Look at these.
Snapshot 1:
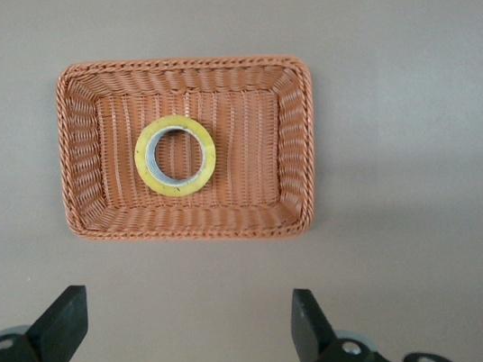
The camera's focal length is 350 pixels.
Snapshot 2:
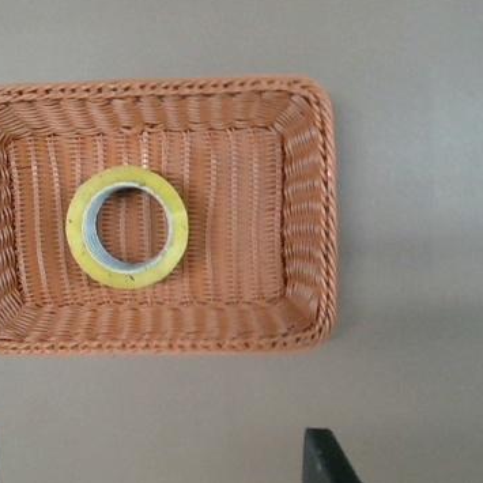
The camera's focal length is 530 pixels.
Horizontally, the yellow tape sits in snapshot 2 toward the left.
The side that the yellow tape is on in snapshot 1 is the left.
